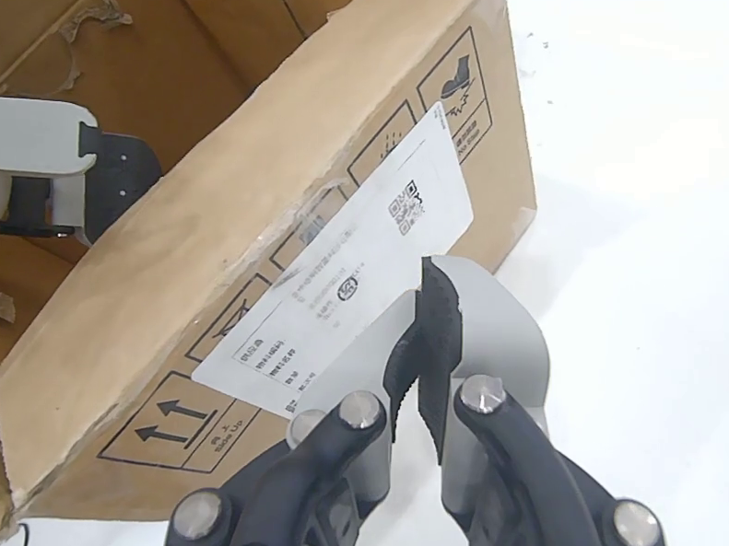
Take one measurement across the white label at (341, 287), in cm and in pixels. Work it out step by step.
Real size ≈ 12.6 cm
Edges: (241, 399), (457, 159)
Size in pixels = √((457 - 241)² + (399 - 159)²) = 323 px
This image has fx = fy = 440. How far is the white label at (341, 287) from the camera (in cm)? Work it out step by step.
Depth = focal length · real size / size in pixels = 440 · 12.6 / 323 = 17.2 cm
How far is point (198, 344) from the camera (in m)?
0.134
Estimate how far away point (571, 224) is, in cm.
27.8
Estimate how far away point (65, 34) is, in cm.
26.0
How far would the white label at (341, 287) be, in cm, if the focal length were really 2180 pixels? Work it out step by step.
Depth = focal length · real size / size in pixels = 2180 · 12.6 / 323 = 85.0 cm
